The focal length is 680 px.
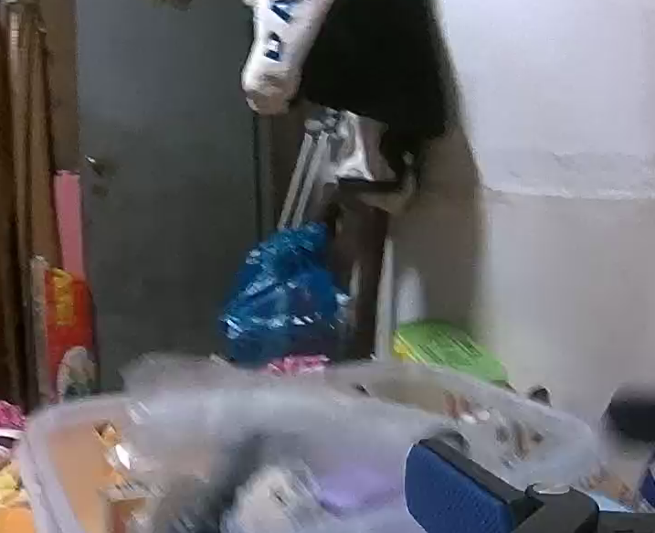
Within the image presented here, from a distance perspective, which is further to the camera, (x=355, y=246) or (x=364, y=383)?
(x=355, y=246)

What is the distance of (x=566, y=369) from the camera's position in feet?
3.82

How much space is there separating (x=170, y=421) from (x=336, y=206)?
5.417 ft

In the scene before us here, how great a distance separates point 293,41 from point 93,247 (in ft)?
5.19

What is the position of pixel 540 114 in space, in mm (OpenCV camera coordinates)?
(398, -275, 1191)

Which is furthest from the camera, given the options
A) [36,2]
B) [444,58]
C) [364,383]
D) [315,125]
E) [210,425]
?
[36,2]

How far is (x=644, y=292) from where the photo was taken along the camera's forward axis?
0.98 m

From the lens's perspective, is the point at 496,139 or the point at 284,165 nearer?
the point at 496,139

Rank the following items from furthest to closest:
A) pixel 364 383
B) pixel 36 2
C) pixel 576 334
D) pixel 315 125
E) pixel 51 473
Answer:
pixel 36 2
pixel 315 125
pixel 576 334
pixel 364 383
pixel 51 473

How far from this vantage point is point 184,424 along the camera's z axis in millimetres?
305

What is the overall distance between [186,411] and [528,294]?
1054mm

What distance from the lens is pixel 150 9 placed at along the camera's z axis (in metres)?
2.51

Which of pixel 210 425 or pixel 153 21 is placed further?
pixel 153 21

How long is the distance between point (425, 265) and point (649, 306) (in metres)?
0.69

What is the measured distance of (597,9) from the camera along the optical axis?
3.338ft

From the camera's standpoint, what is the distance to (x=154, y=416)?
0.30 metres

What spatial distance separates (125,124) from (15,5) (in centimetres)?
70.9

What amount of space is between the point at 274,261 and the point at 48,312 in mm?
1065

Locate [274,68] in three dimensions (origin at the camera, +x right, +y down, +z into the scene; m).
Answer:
(-0.093, -0.381, 1.272)

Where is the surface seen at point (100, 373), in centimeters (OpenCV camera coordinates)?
(-89.8, 42.9, 259.1)

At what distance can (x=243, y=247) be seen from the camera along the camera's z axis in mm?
2817

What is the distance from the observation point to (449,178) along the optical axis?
149.4cm

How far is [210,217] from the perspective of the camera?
2735 millimetres
